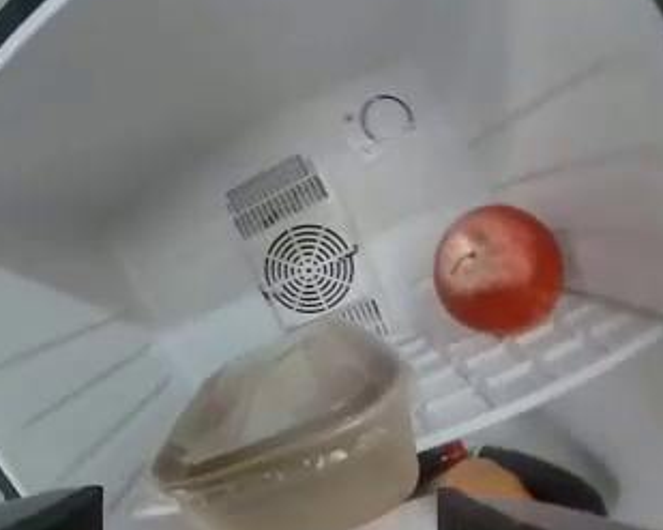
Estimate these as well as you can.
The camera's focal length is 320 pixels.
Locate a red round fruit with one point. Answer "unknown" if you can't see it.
498,269
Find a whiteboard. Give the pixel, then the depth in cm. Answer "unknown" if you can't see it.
unknown
